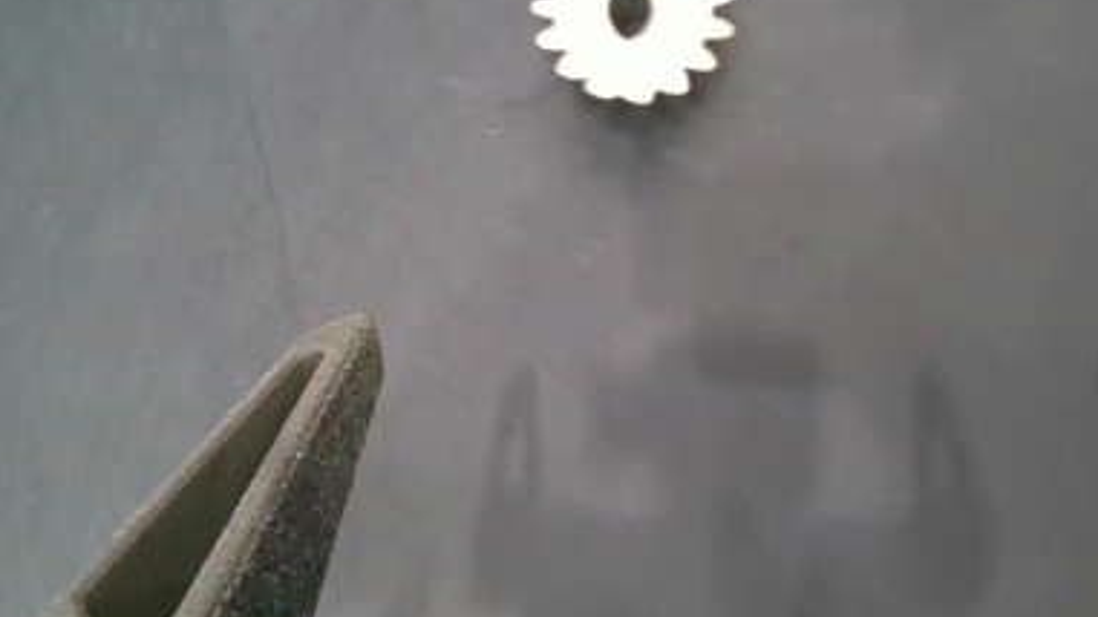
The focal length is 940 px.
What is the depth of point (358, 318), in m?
0.119
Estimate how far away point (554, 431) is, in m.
0.249
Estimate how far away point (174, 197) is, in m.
0.253
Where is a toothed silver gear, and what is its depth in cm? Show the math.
Location: (632, 67)
Opposite edges: (540, 17), (730, 2)
Apparent size = sqrt((730 - 540)^2 + (17 - 2)^2) = 191 px
True size: about 4.5 cm
Depth = focal length * true size / apparent size = 940 * 4.5 / 191 = 22.1 cm
